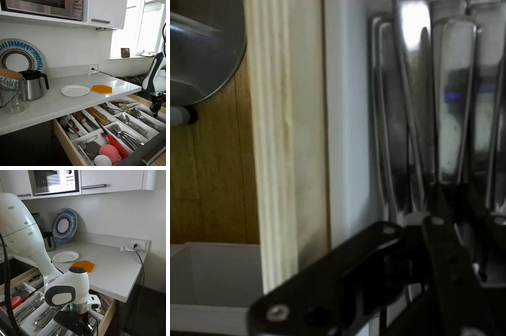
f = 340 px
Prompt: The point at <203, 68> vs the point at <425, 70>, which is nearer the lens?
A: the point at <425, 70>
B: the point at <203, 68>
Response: A

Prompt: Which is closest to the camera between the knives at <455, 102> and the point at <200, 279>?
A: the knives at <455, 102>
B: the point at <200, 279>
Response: A

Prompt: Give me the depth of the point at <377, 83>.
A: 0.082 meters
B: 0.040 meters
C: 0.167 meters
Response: C

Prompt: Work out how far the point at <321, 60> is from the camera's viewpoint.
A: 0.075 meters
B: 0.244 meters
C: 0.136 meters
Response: C

